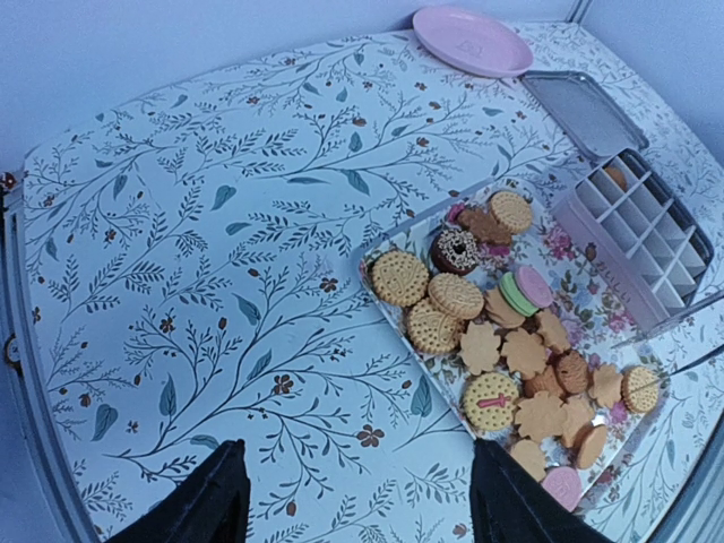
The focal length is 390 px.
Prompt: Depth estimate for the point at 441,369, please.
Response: 293mm

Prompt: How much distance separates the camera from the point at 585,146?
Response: 445mm

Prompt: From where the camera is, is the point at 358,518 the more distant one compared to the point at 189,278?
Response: No

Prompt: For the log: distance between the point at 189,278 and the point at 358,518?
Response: 232mm

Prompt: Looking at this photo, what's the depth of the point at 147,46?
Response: 355mm

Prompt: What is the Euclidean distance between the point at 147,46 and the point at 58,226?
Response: 229mm

